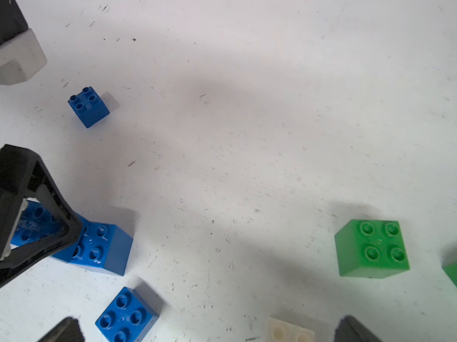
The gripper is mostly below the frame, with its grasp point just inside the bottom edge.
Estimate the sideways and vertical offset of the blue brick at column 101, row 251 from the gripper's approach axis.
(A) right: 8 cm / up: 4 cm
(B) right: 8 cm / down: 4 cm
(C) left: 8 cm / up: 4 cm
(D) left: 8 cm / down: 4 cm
D
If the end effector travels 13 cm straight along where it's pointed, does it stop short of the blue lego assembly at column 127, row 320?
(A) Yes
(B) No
B
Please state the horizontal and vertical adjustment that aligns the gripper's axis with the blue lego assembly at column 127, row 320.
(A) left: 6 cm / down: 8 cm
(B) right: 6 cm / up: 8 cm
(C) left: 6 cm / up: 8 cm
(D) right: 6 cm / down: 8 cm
A
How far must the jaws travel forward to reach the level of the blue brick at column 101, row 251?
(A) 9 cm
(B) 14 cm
A
